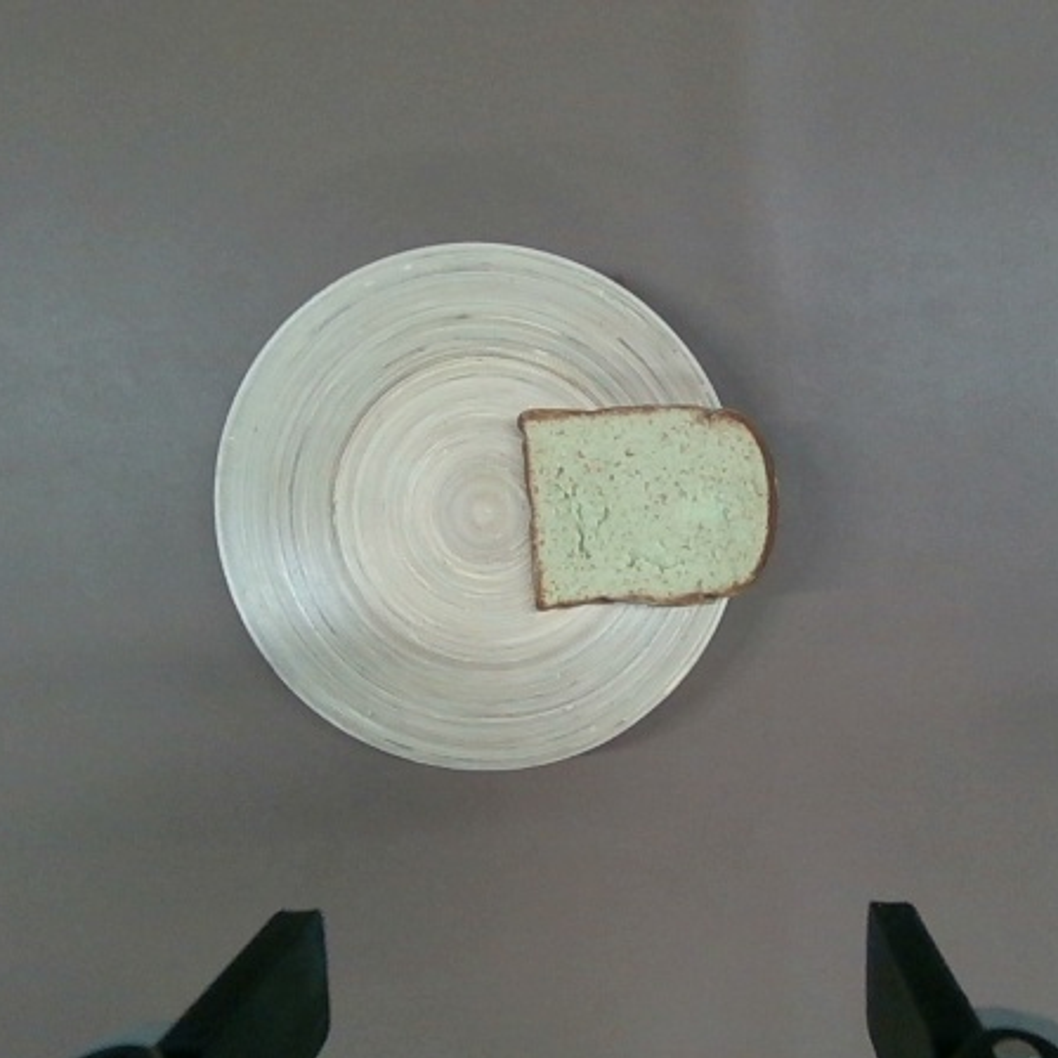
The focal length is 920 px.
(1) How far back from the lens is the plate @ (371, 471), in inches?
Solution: Estimated at 21.6 inches.
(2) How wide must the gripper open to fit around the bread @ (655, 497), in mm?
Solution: 142 millimeters or so.
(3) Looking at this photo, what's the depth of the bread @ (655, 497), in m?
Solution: The depth is 0.509 meters.
